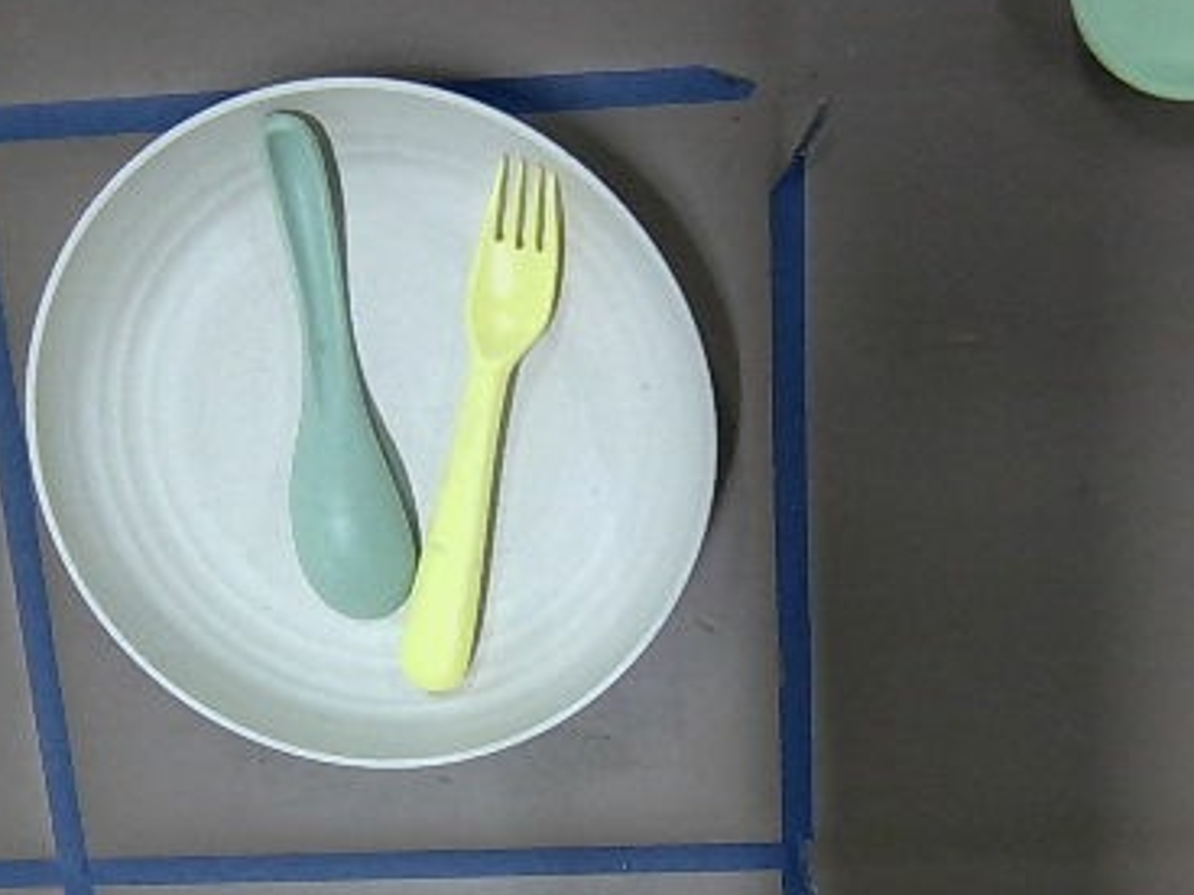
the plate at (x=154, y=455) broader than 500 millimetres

no

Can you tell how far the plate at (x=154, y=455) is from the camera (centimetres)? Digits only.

46.0

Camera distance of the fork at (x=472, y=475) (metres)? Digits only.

0.449

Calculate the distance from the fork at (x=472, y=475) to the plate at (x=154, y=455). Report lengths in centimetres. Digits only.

9.9

